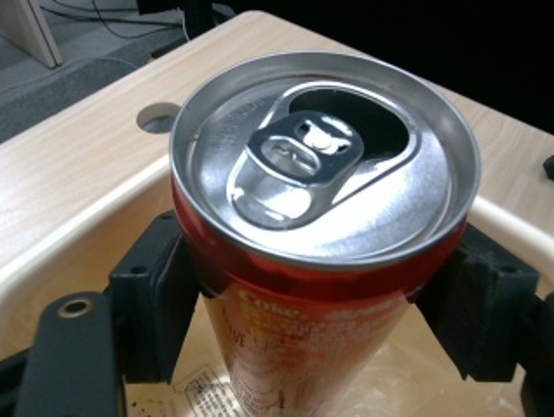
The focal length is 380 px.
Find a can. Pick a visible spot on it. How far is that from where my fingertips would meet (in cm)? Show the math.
Where the fingertips would meet: at (307, 233), depth ≈ 11.4 cm
Can: at (324, 159), depth ≈ 7.3 cm
Forward = object depth − fingertip depth = 7.3 − 11.4 = -4.1 cm
Right of the fingertips ≈ 0.0 cm
Down from the fingertips ≈ -1.7 cm
Distance = √(forward² + right² + down²) = √((-4.1)² + 0.0² + (-1.7)²) = 4.4 cm
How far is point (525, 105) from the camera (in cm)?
70.7
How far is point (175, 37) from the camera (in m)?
1.702
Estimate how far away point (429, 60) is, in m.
0.784
